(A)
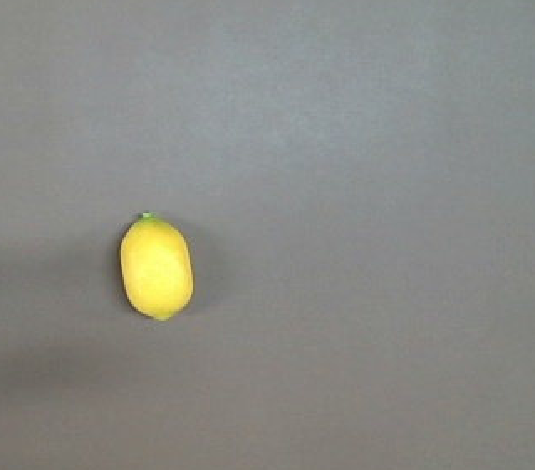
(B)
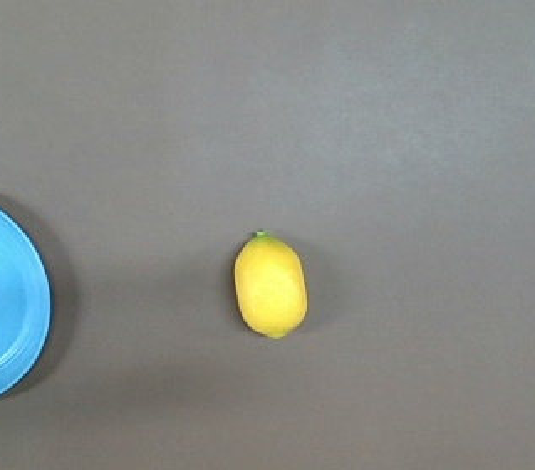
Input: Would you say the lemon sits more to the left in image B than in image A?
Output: no
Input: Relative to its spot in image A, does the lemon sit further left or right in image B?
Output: right
